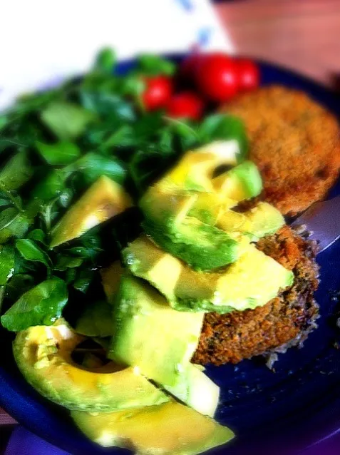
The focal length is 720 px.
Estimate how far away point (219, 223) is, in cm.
30.1
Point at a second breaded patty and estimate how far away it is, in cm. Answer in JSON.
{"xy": [269, 316], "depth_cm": 31.0}
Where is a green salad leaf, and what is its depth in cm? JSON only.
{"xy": [65, 119], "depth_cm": 39.7}
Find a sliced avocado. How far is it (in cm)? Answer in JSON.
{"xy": [209, 285], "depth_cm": 28.4}
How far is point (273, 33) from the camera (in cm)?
50.7
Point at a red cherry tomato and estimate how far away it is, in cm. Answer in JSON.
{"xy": [217, 77], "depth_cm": 43.2}
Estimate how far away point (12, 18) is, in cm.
46.7
